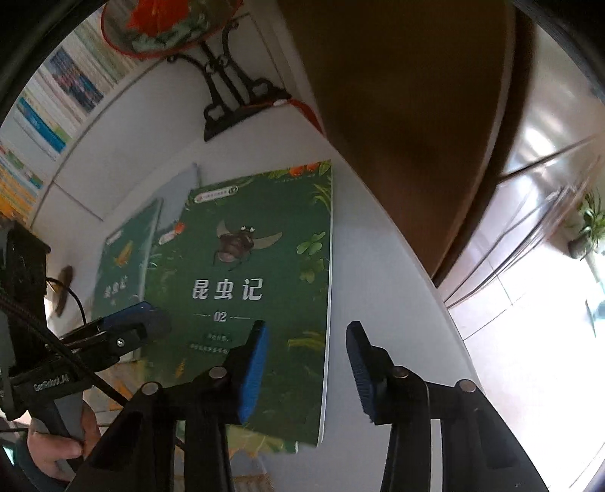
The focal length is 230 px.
Compute the depth of the white table @ 378,302 in camera coordinates. Reply in plain English.
=> The camera is 148 mm from the white table @ 378,302.
Which lies at a shorter distance from the camera: the spot at pixel 238,109 or the spot at pixel 453,359? Reply in plain English.
=> It's the spot at pixel 453,359.
Give the range difference of the spot at pixel 353,118 relative to the spot at pixel 352,347. Reply in plain English.
=> Around 127 mm deeper.
